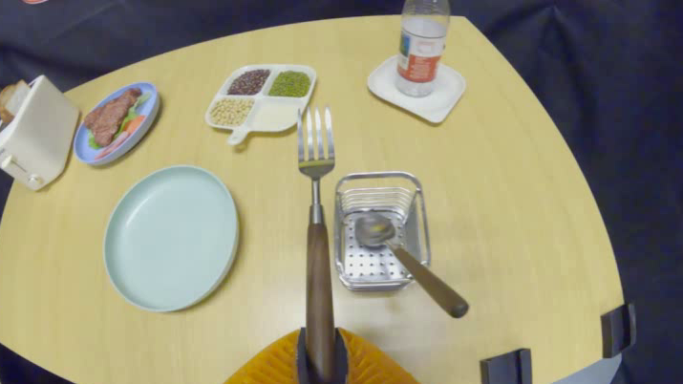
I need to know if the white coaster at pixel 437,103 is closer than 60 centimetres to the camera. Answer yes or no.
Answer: yes
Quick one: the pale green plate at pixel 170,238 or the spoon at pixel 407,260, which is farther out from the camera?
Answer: the pale green plate
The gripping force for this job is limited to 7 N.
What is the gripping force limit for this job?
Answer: 7 N
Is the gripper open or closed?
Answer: Closed, holding the fork
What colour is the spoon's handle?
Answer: The spoon's handle is brown.
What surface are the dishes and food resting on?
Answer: They are on a light wooden table with a curved edge.
